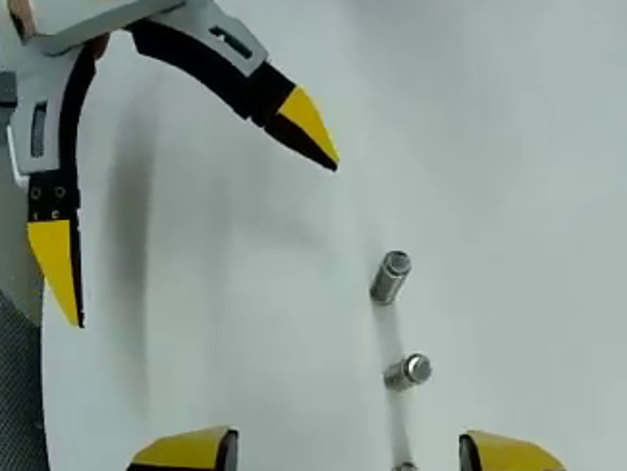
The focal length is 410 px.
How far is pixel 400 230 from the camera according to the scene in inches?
11.02

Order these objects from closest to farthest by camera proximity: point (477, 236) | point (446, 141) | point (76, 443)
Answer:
1. point (76, 443)
2. point (477, 236)
3. point (446, 141)

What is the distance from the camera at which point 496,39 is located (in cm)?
38.3

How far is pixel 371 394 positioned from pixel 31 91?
9.68 inches

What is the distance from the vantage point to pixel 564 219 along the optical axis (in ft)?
0.94

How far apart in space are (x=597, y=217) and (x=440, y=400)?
21.2 centimetres

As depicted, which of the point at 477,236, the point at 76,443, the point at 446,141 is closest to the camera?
the point at 76,443

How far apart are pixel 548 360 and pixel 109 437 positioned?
30.1cm

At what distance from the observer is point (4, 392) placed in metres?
0.23

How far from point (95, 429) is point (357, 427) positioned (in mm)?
171

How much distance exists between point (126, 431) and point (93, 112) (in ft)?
0.90

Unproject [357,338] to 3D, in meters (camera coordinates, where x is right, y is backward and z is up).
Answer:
(0.027, -0.248, -0.064)

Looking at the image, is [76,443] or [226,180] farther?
[226,180]

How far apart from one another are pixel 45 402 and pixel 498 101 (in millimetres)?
448

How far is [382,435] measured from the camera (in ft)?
0.73

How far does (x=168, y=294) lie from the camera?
258 millimetres

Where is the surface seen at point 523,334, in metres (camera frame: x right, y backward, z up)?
(0.144, -0.248, -0.067)

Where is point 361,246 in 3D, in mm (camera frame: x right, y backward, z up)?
(33, -275, -7)

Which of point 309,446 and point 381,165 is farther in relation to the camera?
point 381,165

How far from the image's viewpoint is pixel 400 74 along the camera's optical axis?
34.8 cm

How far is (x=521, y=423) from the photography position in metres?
0.22

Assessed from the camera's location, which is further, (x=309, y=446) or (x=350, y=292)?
(x=350, y=292)

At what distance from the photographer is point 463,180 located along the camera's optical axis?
0.30m
